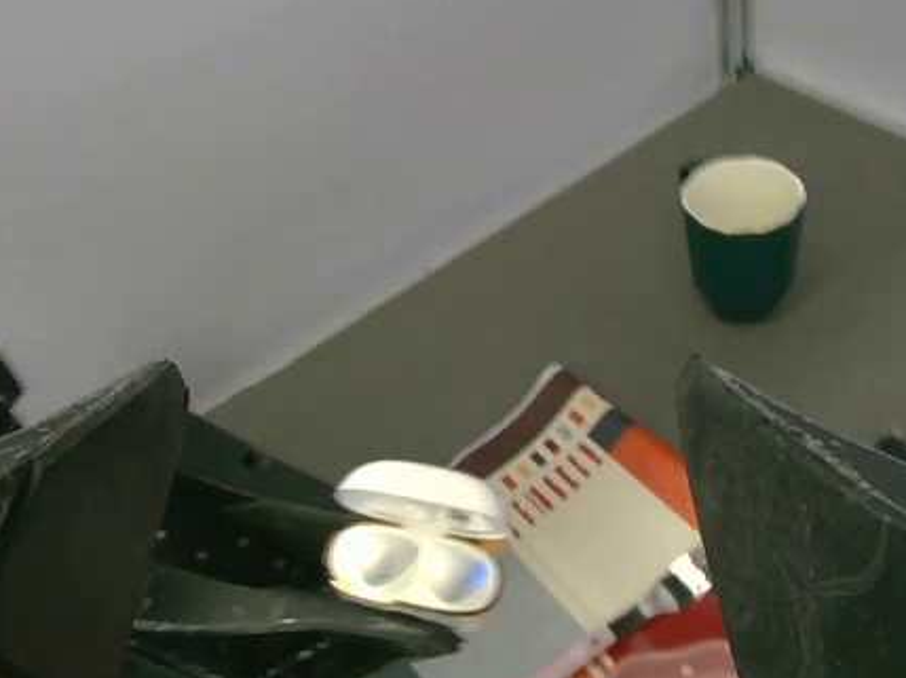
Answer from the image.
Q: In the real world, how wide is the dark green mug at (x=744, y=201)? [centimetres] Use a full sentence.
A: The real width of the dark green mug at (x=744, y=201) is roughly 7.7 cm.
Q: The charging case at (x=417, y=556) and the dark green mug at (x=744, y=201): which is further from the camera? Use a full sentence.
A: In this photo, of the charging case at (x=417, y=556) and the dark green mug at (x=744, y=201), the more distant one is the dark green mug.
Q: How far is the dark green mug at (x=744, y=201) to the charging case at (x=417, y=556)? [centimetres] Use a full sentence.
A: A string stretched from the dark green mug at (x=744, y=201) to the charging case at (x=417, y=556) would measure 45.2 cm.
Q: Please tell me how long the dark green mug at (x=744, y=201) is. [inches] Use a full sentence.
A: The maximum extent of the dark green mug at (x=744, y=201) is roughly 5.1 in.
